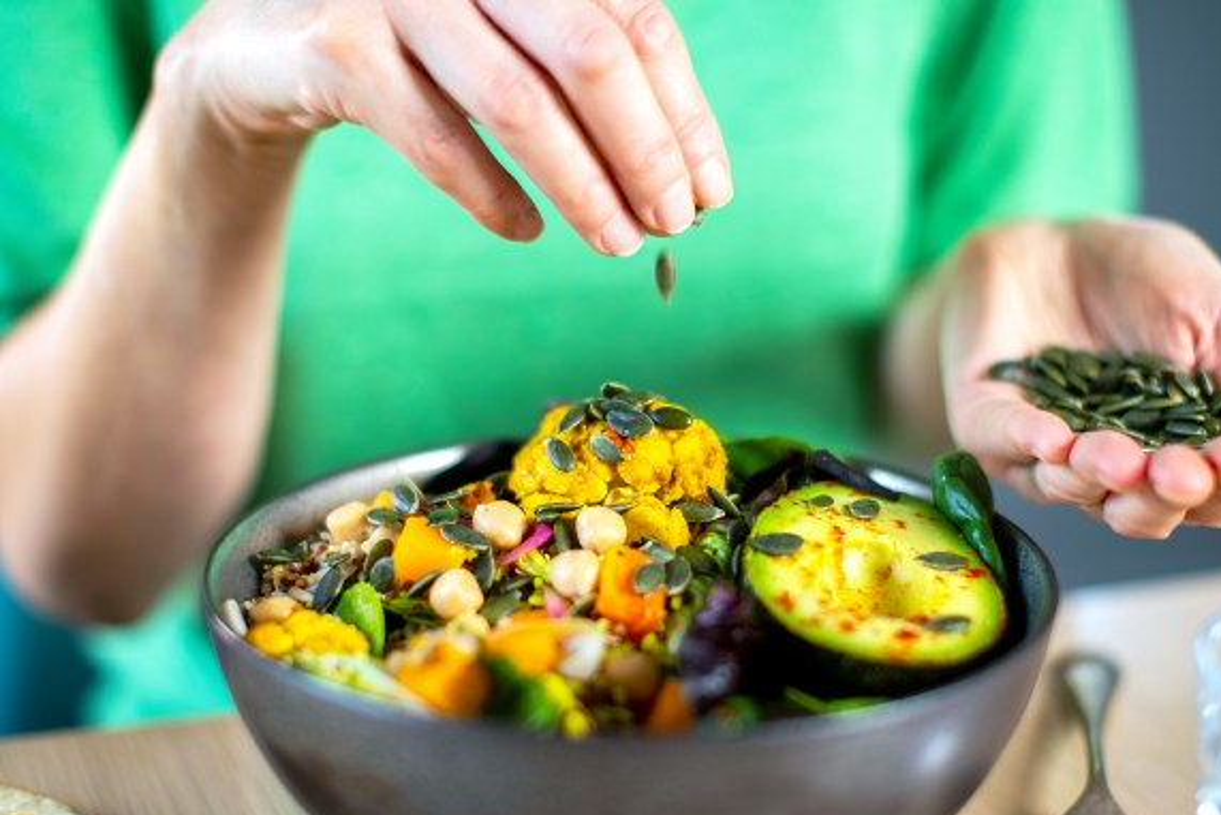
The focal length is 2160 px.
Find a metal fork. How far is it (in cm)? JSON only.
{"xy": [1095, 805], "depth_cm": 53.8}
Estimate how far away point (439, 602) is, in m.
0.50
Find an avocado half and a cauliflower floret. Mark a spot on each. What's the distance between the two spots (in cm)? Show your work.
Avocado half: pixel (869, 591), depth ≈ 50.4 cm
Cauliflower floret: pixel (625, 480), depth ≈ 53.5 cm
Offset in the image plane ≈ 6.3 cm
Depth offset = 53.5 − 50.4 = 3.1 cm
Total distance = √(offset in the image plane² + depth offset²) = √(6.3² + 3.1²) = 7.0 cm
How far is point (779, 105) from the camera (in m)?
0.79
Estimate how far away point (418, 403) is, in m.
0.78
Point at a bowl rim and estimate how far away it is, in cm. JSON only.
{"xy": [610, 739], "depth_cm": 42.7}
